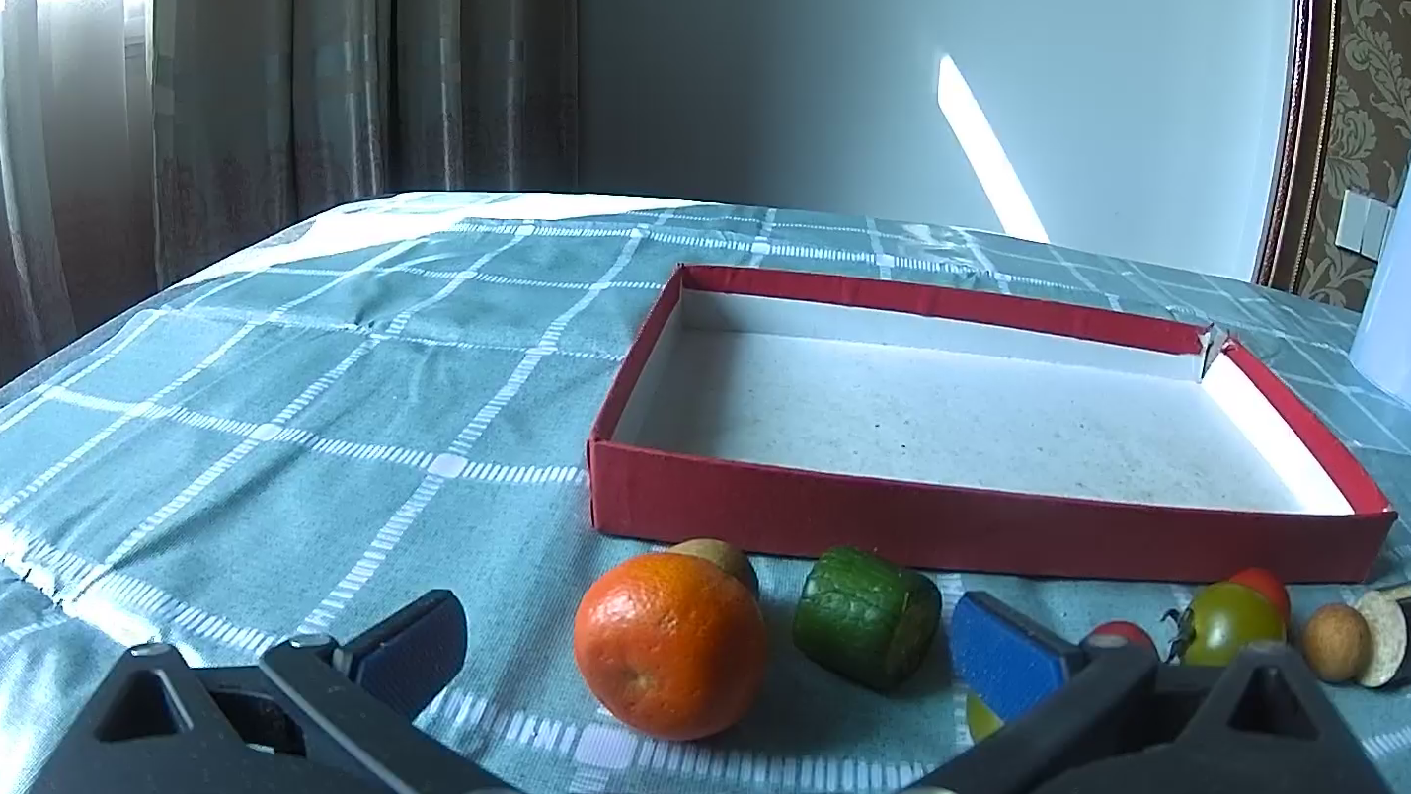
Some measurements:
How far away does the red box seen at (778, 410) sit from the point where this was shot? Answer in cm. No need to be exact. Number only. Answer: 31
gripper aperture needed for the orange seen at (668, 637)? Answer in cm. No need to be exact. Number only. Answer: 4
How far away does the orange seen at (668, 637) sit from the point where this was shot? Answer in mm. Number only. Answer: 148
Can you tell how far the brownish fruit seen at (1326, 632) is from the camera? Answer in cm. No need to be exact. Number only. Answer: 17
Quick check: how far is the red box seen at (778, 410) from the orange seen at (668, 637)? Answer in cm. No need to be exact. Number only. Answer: 17
